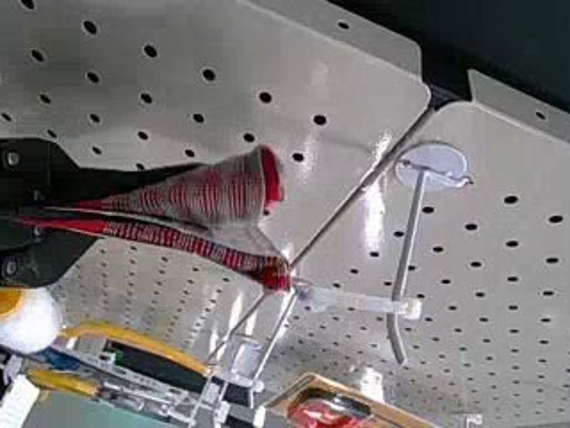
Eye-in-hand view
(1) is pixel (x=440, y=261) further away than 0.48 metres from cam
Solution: no
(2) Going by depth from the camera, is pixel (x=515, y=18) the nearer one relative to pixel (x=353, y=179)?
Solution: yes
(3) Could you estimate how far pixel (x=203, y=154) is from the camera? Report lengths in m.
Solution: 0.225
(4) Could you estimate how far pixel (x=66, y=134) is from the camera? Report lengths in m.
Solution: 0.229
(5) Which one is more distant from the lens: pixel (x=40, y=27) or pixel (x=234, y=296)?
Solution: pixel (x=234, y=296)
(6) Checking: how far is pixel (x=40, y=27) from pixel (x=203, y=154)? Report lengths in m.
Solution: 0.101
